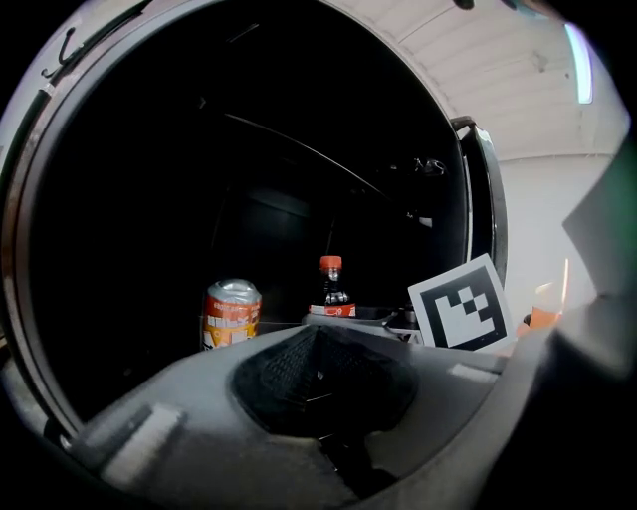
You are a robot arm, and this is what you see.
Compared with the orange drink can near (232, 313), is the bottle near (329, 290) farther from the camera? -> yep
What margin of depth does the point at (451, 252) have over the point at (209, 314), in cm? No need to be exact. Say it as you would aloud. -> five centimetres
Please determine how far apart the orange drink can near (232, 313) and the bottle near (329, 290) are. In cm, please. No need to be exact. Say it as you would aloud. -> eleven centimetres
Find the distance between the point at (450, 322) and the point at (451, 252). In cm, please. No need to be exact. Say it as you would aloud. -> fifteen centimetres
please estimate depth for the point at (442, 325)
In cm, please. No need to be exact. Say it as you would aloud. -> eight centimetres
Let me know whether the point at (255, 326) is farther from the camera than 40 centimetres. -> nope
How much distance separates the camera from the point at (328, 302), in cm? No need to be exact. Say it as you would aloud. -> seventeen centimetres
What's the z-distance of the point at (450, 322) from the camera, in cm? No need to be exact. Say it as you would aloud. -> seven centimetres
